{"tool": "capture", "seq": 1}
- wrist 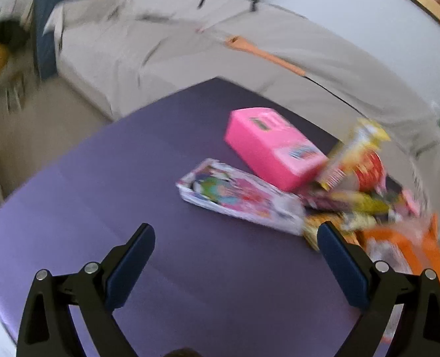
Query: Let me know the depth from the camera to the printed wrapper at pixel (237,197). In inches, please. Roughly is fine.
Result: 7 inches
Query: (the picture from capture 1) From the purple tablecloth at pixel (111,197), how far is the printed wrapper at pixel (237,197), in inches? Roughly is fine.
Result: 4 inches
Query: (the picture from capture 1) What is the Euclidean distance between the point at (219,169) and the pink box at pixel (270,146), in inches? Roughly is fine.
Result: 2 inches
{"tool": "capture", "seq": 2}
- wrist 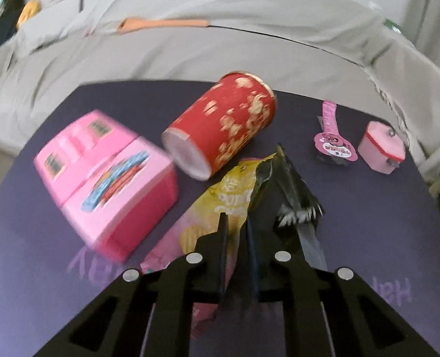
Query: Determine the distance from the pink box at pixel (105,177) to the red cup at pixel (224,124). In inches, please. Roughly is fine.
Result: 3 inches
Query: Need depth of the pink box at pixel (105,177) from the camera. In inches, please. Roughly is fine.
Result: 4 inches
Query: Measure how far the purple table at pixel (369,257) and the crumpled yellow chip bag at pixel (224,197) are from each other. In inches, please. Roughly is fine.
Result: 5 inches
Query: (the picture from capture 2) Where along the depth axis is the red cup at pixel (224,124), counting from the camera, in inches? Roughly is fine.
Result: 6 inches
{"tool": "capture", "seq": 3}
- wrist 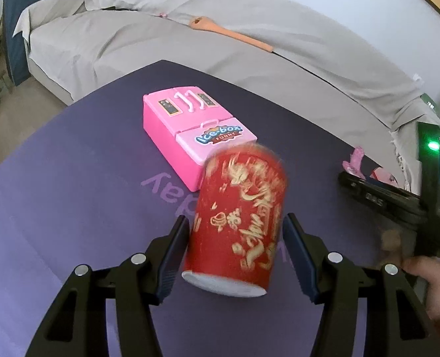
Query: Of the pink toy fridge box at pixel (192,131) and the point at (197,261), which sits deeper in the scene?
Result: the pink toy fridge box at pixel (192,131)
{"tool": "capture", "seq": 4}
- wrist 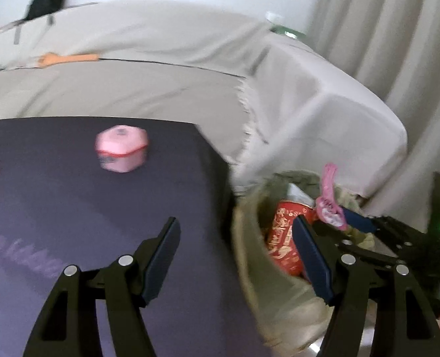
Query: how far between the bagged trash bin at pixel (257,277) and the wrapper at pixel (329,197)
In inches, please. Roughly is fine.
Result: 5 inches
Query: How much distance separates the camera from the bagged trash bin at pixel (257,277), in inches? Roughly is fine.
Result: 9 inches
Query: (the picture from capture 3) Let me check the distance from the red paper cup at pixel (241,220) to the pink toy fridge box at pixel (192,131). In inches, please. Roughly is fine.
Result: 4 inches
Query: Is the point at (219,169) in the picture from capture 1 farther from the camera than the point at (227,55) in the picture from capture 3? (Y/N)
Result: N
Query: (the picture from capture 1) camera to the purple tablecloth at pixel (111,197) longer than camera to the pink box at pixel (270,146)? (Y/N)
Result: N
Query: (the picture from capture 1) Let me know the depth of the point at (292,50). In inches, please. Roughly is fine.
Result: 31 inches
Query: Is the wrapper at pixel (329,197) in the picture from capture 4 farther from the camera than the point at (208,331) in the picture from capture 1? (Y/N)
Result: Y
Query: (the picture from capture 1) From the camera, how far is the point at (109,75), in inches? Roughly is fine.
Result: 26 inches
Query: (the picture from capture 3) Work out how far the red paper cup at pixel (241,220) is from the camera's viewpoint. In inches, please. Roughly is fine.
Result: 4 inches
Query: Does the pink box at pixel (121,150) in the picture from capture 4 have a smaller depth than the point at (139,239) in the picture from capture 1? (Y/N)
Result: N
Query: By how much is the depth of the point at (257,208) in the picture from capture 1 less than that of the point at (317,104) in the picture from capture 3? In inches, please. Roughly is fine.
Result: 13 inches
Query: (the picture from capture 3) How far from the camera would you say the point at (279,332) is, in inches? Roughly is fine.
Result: 5 inches
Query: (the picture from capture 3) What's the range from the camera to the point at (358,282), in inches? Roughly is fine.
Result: 2 inches
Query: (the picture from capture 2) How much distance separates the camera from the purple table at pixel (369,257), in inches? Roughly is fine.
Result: 5 inches
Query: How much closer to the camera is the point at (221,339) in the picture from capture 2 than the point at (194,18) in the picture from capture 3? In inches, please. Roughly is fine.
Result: 27 inches
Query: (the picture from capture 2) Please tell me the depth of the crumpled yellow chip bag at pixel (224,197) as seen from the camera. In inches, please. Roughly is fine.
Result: 5 inches
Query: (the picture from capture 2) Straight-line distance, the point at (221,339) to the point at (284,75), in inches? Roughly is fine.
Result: 18 inches
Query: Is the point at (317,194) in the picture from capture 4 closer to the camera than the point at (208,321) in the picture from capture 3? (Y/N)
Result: N
